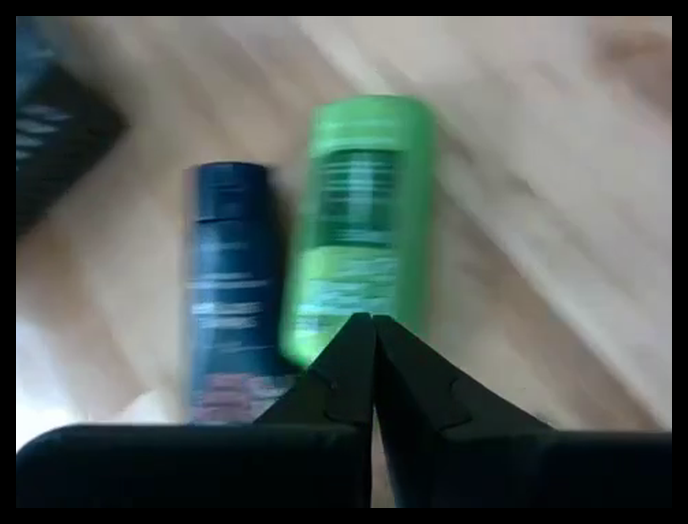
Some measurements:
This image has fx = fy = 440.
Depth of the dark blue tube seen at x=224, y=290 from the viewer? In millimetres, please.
136 mm
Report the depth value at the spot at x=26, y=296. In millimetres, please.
190 mm
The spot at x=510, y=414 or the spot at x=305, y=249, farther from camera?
the spot at x=305, y=249
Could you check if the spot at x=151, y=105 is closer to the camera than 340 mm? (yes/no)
yes
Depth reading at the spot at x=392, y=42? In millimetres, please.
154 mm
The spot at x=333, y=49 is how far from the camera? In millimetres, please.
160 mm
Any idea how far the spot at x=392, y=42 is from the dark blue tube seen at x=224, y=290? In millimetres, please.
102 mm
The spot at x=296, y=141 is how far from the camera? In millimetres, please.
161 mm
